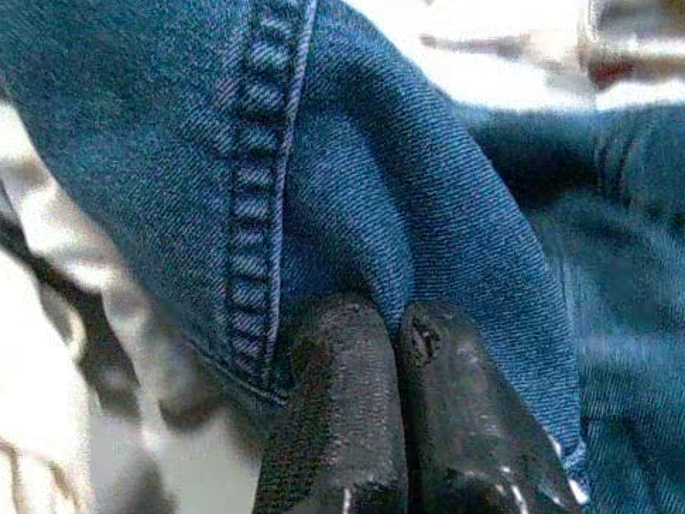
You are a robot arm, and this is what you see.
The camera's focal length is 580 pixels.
Prompt: How far apart, point to point, are pixel (627, 318) and pixel (146, 376) in metres? Digits only.
Response: 0.118

Prompt: camera distance: pixel (10, 386) less than pixel (627, 318)?
Response: yes

Prompt: Which one is closer up, pixel (430, 54) or pixel (146, 376)?
Response: pixel (146, 376)

Prompt: How much distance separates the camera from pixel (108, 196) in metres? Digits only.
Response: 0.100

Prompt: For this image, is pixel (16, 503) less than 0.2 m away from the camera?
Response: yes

Prompt: From the camera's point of view, is pixel (372, 400) more than 0.1 m away?
Response: no

